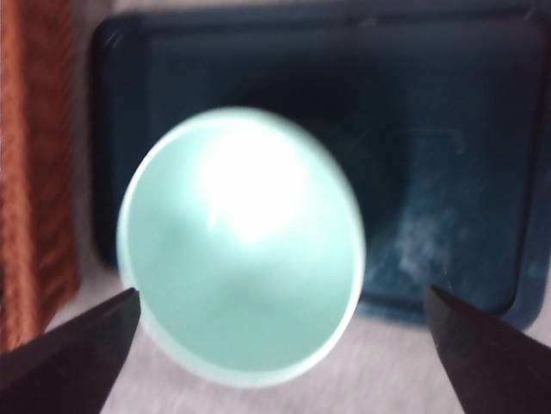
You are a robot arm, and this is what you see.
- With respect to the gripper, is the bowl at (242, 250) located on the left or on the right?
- Left.
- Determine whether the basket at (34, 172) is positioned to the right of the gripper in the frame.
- No.
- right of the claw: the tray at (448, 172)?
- Yes.
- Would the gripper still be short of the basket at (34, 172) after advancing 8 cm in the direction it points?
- Yes.
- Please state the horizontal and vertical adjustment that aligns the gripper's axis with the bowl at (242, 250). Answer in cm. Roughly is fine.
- Left 3 cm and down 4 cm.
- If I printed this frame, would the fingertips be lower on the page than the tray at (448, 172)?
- Yes.
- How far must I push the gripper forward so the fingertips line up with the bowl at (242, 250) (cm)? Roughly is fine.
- 11 cm.
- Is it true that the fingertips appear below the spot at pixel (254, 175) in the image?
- Yes.
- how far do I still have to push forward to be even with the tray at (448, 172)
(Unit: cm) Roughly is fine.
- 8 cm.
